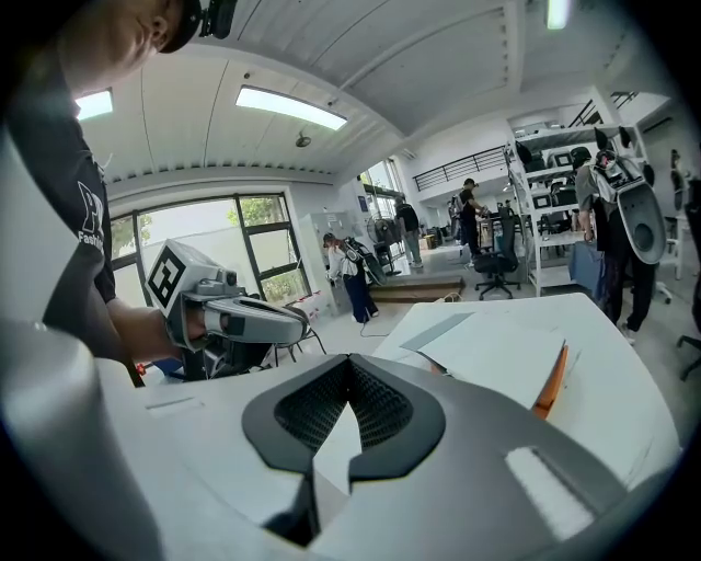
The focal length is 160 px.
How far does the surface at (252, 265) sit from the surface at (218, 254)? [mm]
~589 mm
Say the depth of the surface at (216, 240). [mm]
~2209 mm
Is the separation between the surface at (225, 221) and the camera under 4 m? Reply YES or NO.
YES
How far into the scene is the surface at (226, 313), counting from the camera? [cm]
~13.7 cm
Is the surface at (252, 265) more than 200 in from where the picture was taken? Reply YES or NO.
NO
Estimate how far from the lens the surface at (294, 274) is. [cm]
~321.3 cm
